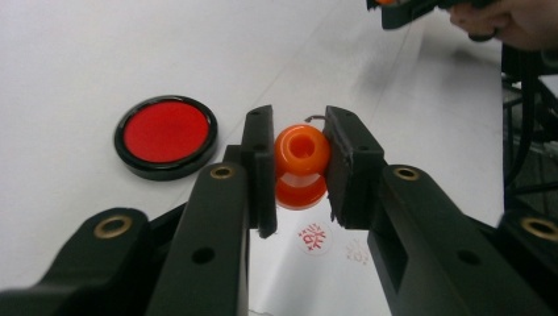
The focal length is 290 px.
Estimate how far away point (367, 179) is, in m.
0.08
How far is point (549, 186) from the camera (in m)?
0.72
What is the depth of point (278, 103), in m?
0.24
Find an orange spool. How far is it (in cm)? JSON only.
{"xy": [300, 141], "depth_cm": 10.3}
